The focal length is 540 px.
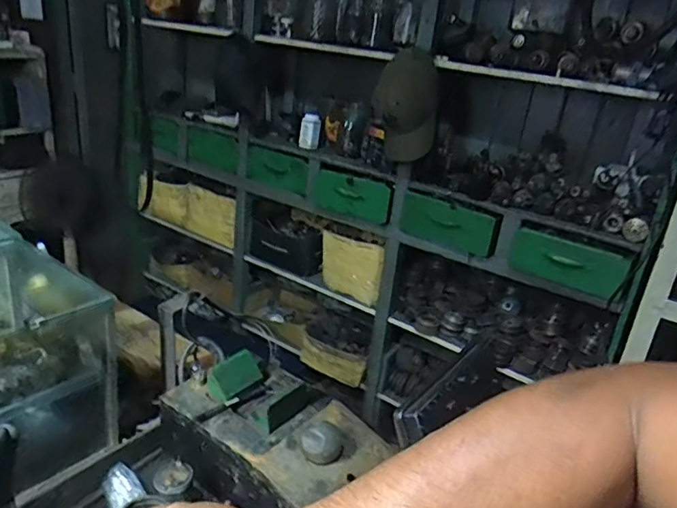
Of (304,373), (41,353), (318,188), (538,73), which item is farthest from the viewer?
(304,373)

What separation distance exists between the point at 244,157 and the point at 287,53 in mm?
377

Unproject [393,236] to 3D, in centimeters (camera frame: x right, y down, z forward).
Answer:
(15.8, -5.0, 156.3)

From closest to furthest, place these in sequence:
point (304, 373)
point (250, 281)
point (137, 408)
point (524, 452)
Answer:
1. point (524, 452)
2. point (137, 408)
3. point (304, 373)
4. point (250, 281)

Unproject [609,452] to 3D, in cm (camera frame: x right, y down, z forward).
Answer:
(15.1, 11.1, 30.4)

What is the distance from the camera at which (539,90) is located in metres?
1.338

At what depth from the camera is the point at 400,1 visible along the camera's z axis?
1539mm

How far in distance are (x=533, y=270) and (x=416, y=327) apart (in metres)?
0.429

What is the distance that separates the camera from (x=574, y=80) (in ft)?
3.979

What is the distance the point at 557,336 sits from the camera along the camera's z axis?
143.9cm

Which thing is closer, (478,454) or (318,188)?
(478,454)

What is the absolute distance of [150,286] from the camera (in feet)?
7.702

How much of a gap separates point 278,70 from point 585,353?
133.2 centimetres

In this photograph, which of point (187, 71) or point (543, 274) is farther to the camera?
point (187, 71)

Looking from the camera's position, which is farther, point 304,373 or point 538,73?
point 304,373

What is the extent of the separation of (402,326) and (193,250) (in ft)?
3.540

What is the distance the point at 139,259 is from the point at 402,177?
1370mm

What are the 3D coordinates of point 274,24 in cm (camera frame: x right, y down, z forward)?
(-20.6, -74.0, 175.5)

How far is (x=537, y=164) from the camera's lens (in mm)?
1391

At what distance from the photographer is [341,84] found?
69.48 inches

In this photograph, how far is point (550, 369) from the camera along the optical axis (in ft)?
4.751

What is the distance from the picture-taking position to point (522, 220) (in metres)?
1.339

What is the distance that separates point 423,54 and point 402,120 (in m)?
0.166
